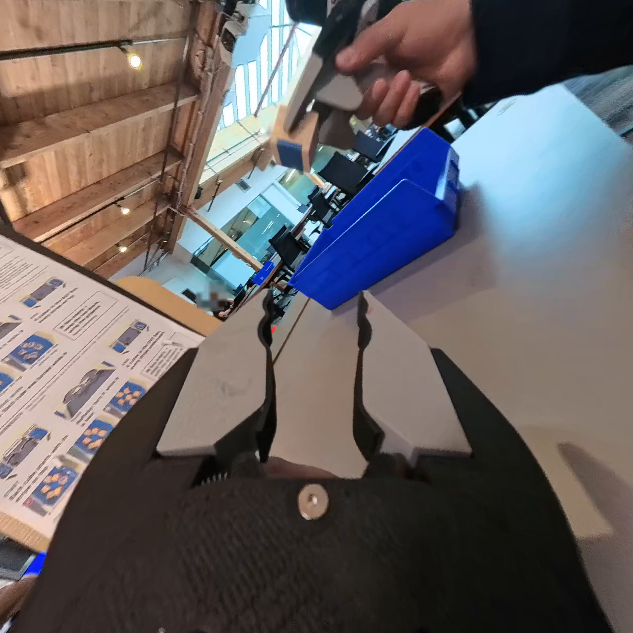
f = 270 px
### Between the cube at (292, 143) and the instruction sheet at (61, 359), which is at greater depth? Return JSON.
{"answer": "instruction sheet"}

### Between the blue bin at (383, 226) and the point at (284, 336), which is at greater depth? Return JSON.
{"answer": "point at (284, 336)"}

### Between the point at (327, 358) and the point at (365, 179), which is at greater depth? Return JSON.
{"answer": "point at (365, 179)"}

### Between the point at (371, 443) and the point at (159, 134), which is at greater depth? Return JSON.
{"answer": "point at (159, 134)"}

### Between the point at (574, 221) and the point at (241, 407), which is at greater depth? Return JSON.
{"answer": "point at (574, 221)"}

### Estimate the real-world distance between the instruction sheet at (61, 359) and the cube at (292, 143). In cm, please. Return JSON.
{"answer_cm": 42.8}

